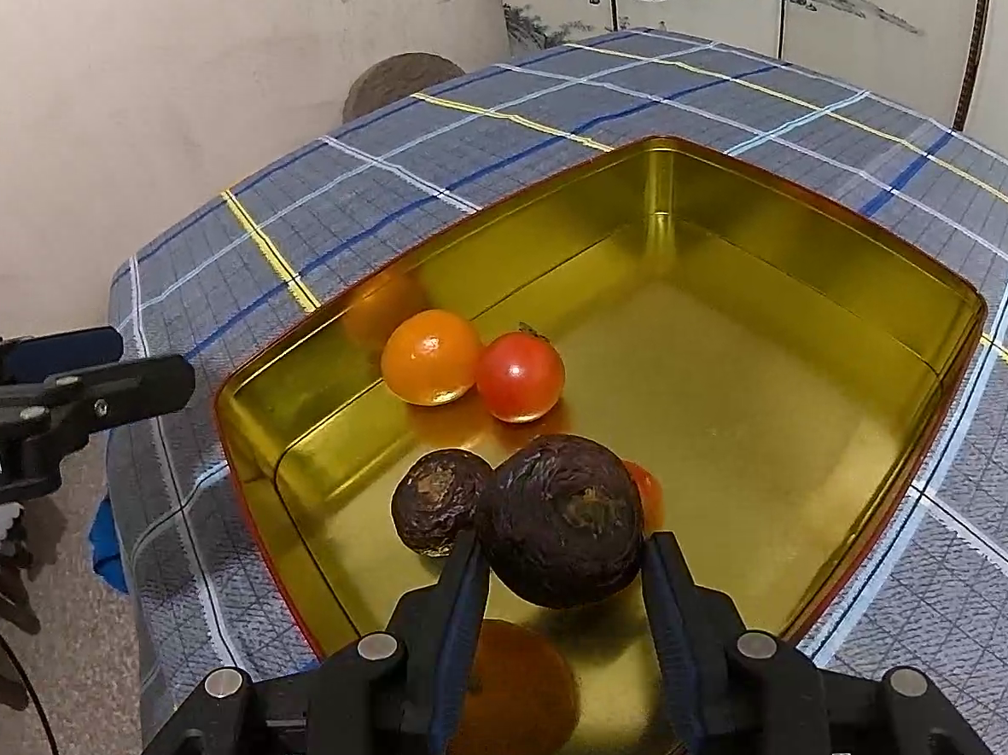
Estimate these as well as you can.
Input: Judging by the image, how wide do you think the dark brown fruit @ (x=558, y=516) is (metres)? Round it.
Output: 0.04 meters
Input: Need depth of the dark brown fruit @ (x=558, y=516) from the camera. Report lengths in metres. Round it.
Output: 0.10 meters
